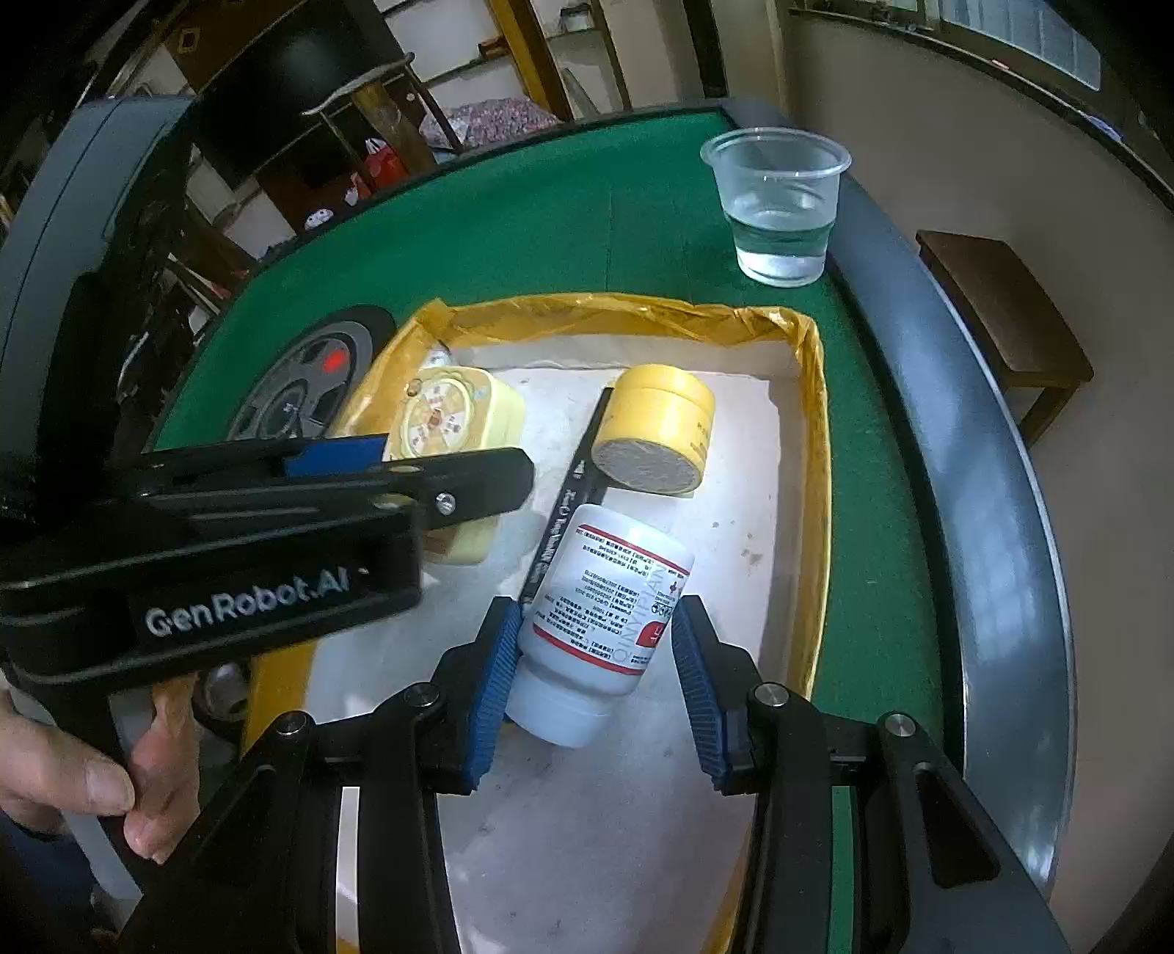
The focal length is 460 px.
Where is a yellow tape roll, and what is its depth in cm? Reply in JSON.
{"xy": [656, 429], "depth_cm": 13.9}
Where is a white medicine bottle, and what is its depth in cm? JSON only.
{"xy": [606, 623], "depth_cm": 10.2}
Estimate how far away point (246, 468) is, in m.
0.11
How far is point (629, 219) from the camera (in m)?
0.27
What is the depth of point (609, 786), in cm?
12.9
